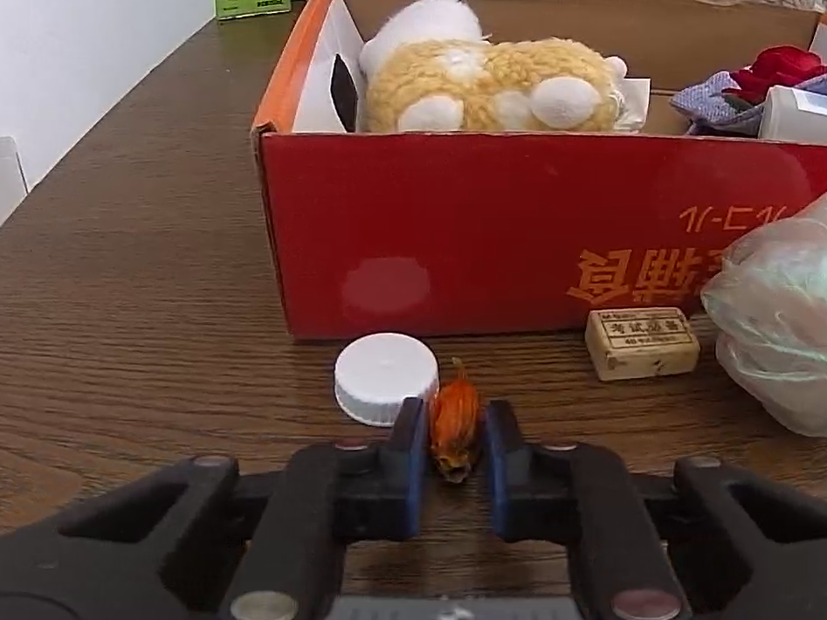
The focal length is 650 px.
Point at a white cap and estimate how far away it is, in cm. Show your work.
Location: (387, 375)
Opposite edges: (339, 406), (427, 347)
Apparent span = sqrt((427 - 339)^2 + (406 - 347)^2) = 106 px
Real span ≈ 3.0 cm
Distance = focal length * real span / apparent span = 650 * 3.0 / 106 = 18.4 cm
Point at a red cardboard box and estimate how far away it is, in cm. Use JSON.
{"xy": [463, 231], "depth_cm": 17.6}
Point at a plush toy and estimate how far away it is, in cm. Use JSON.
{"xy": [488, 82], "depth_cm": 24.2}
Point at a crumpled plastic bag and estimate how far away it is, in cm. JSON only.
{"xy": [808, 314], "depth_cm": 14.5}
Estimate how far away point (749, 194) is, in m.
0.18
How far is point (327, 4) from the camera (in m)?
0.29
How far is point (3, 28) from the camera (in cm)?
62.2
